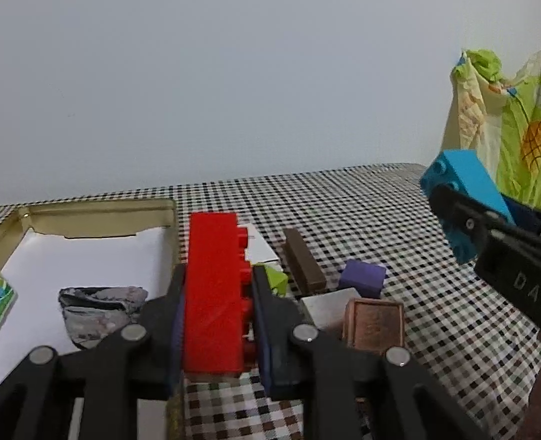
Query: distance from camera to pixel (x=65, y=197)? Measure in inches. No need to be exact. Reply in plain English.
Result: Approximately 17 inches.
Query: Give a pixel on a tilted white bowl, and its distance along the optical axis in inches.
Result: I can't find the tilted white bowl in this picture.
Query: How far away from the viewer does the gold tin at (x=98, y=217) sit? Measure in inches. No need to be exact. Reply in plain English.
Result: Close to 12 inches.
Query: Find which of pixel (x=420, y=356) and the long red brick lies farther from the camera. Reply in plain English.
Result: The more distant is pixel (x=420, y=356).
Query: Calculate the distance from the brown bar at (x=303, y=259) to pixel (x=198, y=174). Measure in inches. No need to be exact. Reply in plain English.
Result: About 12 inches, straight-line.
